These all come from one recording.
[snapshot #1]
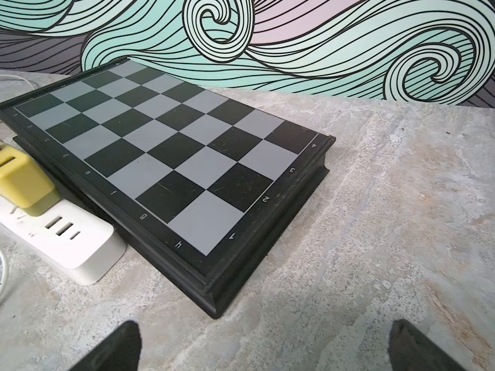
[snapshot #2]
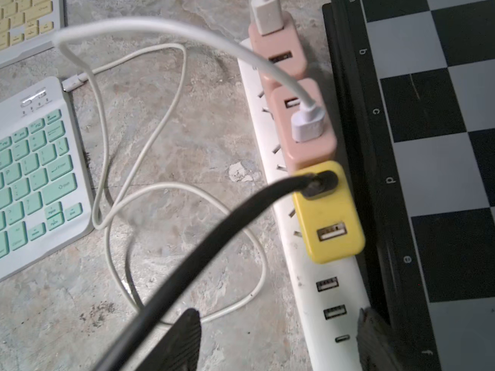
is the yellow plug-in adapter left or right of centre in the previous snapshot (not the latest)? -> Left
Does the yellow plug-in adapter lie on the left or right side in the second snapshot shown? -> Right
